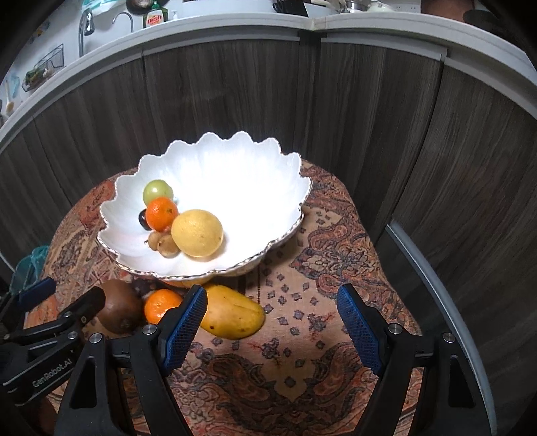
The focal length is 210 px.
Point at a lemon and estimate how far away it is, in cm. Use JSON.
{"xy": [196, 230], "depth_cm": 20.3}
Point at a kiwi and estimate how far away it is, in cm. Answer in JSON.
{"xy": [121, 314], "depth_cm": 15.3}
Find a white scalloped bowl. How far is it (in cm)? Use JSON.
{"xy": [254, 186], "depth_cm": 31.4}
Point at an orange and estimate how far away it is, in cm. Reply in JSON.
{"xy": [161, 300], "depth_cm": 17.1}
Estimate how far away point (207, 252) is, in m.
0.215
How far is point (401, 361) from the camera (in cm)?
5.1
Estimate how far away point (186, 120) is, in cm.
45.5
